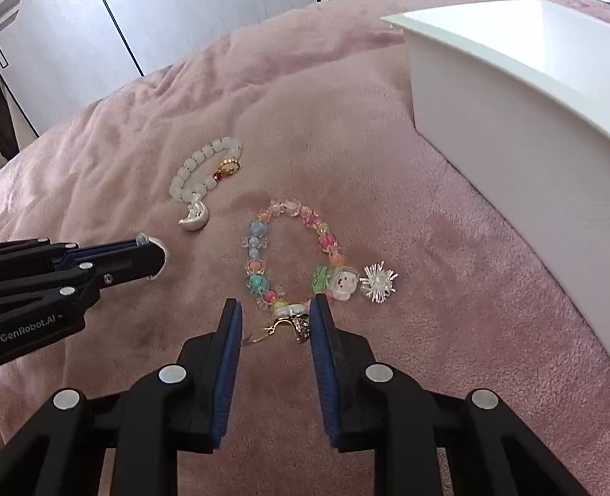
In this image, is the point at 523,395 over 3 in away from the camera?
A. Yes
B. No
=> A
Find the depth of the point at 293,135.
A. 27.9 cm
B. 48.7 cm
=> A
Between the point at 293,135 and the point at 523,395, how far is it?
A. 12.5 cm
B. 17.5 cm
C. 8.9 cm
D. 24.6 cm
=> D
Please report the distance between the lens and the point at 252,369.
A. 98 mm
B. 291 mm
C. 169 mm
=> C
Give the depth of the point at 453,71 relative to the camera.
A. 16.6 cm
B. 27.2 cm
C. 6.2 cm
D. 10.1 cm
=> A
